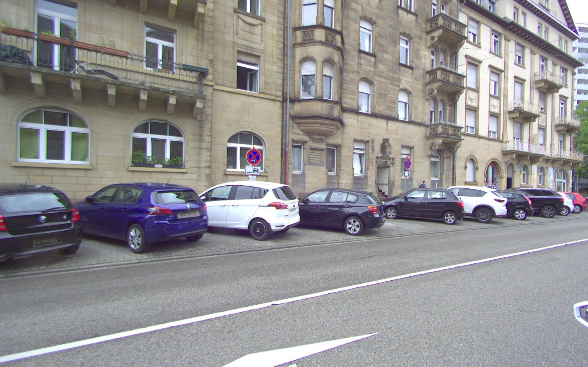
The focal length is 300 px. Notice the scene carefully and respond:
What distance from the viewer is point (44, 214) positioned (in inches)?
214

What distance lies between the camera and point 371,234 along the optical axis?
9.60 metres

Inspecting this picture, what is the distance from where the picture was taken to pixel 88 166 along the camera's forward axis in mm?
10952

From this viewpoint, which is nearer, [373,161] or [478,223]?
[478,223]

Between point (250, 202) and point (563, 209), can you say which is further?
point (563, 209)

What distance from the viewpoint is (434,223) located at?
1274cm

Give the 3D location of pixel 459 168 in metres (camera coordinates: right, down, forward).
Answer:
(12.93, -1.34, 23.84)

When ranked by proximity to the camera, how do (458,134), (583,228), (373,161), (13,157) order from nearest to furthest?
(13,157) → (583,228) → (373,161) → (458,134)

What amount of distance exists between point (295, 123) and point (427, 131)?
1088 cm

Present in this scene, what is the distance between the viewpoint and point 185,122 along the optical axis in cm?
1263

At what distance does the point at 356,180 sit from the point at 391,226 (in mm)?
7013

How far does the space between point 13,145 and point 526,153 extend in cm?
3692

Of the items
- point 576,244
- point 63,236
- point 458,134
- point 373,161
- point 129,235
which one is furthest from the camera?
point 458,134

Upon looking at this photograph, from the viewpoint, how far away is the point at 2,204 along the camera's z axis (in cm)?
534

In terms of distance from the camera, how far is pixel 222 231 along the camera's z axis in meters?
9.17

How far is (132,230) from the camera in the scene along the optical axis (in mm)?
6723

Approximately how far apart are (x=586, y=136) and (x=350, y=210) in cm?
8234

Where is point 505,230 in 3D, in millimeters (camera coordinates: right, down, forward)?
(7956, 1629, 11463)

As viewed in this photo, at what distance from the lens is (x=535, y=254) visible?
703 centimetres

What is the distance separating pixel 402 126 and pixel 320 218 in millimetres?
12779

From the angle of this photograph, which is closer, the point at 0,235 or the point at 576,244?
the point at 0,235

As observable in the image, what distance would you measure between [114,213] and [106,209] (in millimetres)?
309

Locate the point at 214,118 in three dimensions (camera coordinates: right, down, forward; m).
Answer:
(-3.71, -2.93, 13.67)
